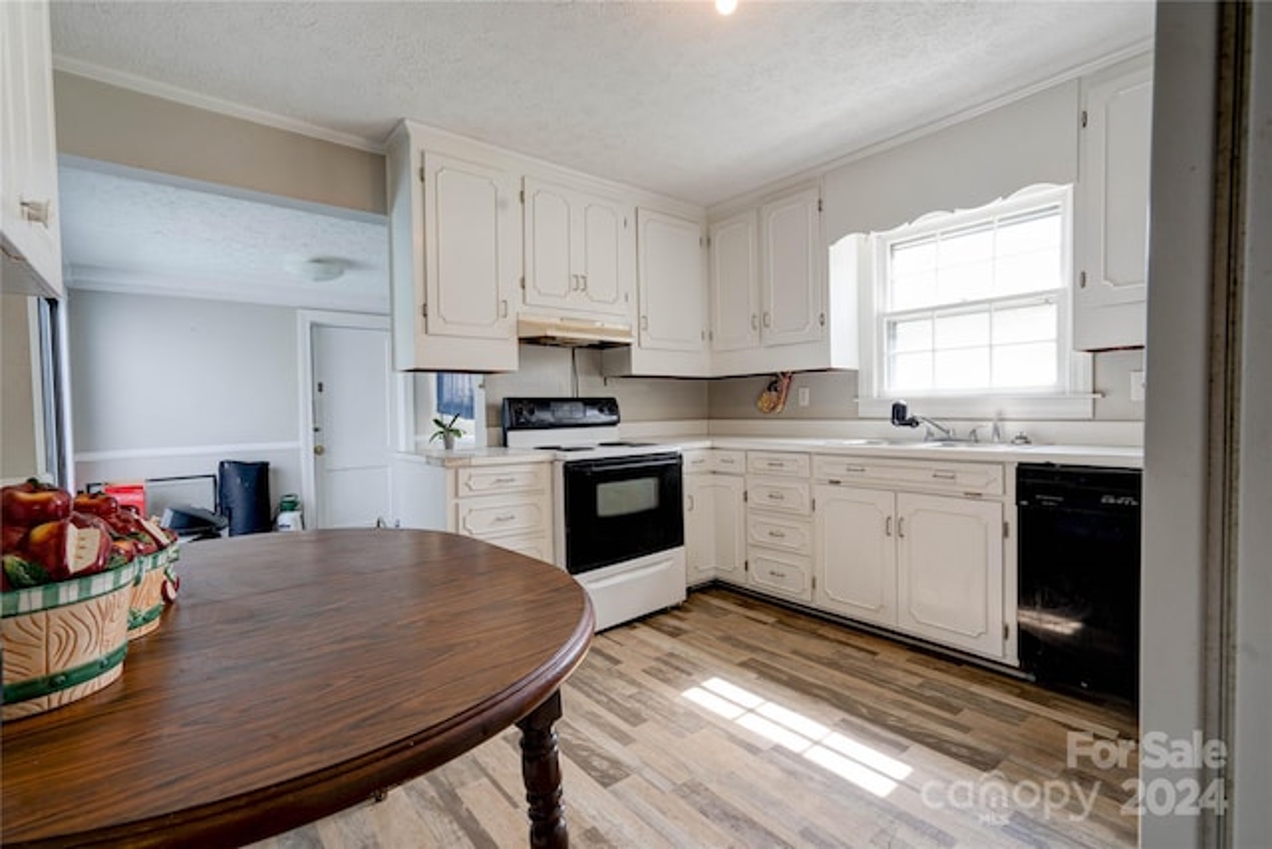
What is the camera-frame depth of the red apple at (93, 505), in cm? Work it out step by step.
Edge pixels: (73, 499), (118, 508)
Physical size parallel to the image plane ≈ 5.8 cm
Size in the image = sqrt((118 - 73)^2 + (508 - 499)^2) = 46 px
Focal length ≈ 580 px
Depth = focal length * physical size / size in the image = 580 * 5.8 / 46 = 73.1 cm
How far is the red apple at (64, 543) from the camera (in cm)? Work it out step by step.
Edge pixels: (26, 546), (112, 546)
Physical size parallel to the image plane ≈ 8.0 cm
Size in the image = 112 - 26 = 86 px
Depth = focal length * physical size / size in the image = 580 * 8.0 / 86 = 54.0 cm
